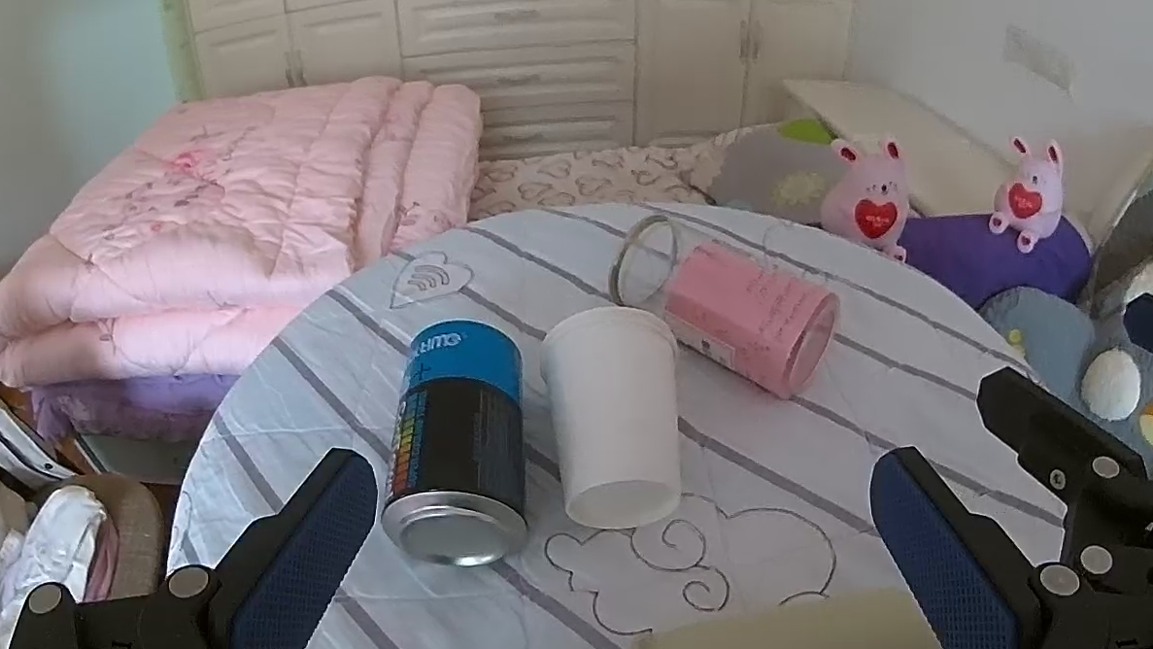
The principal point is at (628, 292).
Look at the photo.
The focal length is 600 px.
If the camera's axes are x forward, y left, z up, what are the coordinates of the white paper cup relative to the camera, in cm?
27.6, 0.5, -3.8
